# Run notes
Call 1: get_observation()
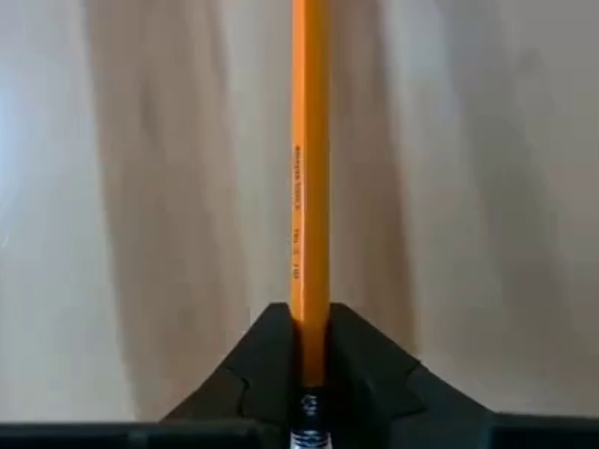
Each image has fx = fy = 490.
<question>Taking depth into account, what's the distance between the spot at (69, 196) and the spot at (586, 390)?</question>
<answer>The spot at (69, 196) and the spot at (586, 390) are 15.3cm apart.</answer>
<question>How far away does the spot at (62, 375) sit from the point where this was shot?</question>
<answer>The camera depth at the spot at (62, 375) is 15.3cm.</answer>
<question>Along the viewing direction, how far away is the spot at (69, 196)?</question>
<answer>The distance from the camera to the spot at (69, 196) is 15.1cm.</answer>
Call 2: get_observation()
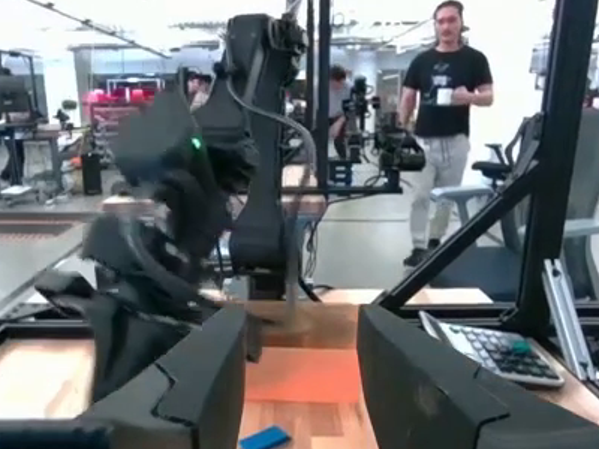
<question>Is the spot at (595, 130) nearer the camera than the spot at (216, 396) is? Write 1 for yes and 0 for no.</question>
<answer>0</answer>
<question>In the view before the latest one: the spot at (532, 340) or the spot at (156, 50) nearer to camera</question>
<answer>For the spot at (532, 340) versus the spot at (156, 50), closer to the camera is the spot at (532, 340).</answer>
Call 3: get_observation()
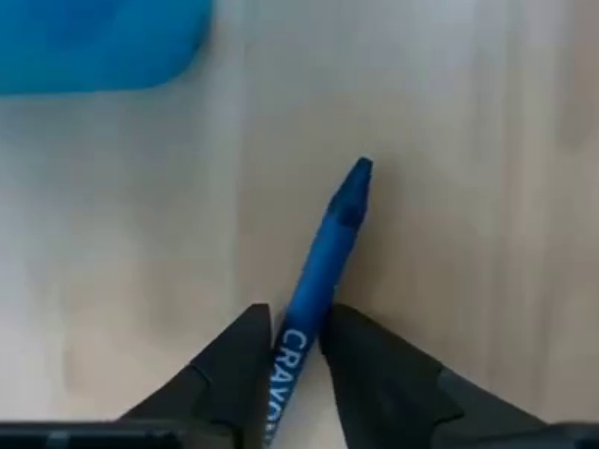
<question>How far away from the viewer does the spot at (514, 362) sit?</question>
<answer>The z-distance from the camera to the spot at (514, 362) is 9.8cm.</answer>
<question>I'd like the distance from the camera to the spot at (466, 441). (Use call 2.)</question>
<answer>Relative to the camera, the spot at (466, 441) sits at a depth of 6.1cm.</answer>
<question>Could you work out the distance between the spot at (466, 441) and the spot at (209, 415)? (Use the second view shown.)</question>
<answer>Straight-line distance, the spot at (466, 441) to the spot at (209, 415): 3.3cm.</answer>
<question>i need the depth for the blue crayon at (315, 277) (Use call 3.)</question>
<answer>The camera is separated from the blue crayon at (315, 277) by 9.2cm.</answer>
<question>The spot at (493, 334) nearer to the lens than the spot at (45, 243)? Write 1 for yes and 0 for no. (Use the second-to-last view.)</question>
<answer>1</answer>
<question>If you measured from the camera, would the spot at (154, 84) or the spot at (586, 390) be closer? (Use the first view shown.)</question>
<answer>Weighing the spot at (154, 84) against the spot at (586, 390) for camera distance, the nearer is the spot at (586, 390).</answer>
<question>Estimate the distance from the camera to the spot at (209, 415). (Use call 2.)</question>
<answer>The distance between the lens and the spot at (209, 415) is 6.4cm.</answer>
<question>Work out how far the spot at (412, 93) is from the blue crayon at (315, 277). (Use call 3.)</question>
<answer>Taking depth into account, the spot at (412, 93) and the blue crayon at (315, 277) are 3.9cm apart.</answer>
